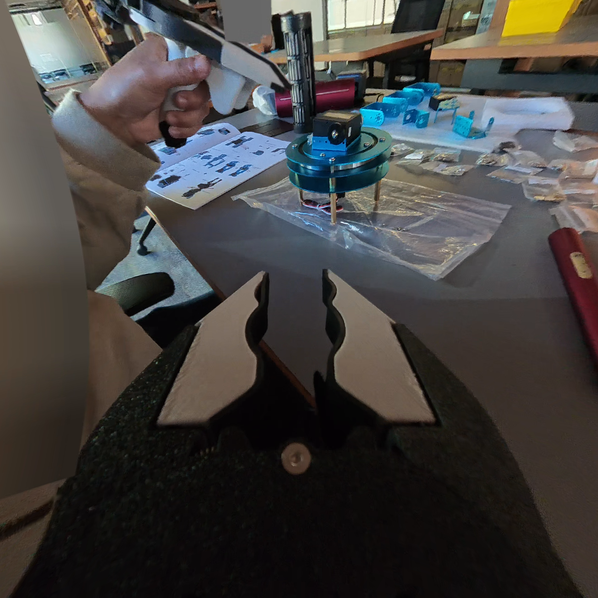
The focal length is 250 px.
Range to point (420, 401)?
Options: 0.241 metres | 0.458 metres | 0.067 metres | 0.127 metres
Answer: 0.067 metres
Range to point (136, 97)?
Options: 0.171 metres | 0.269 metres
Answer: 0.269 metres
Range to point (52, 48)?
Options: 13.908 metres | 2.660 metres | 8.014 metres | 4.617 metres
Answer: 4.617 metres
